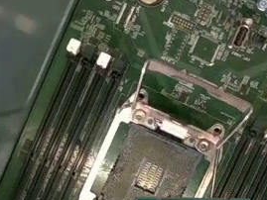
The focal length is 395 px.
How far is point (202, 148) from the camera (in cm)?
25.7
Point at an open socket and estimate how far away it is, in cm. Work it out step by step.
Location: (152, 167)
Edge pixels: (107, 132), (208, 189)
Span in the image = sqrt((208 - 107)^2 + (189 - 132)^2) = 116 px
Real span: about 7.8 cm
Depth = focal length * real span / span in the image = 395 * 7.8 / 116 = 26.6 cm
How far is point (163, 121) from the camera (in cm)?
25.5
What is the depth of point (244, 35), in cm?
24.9
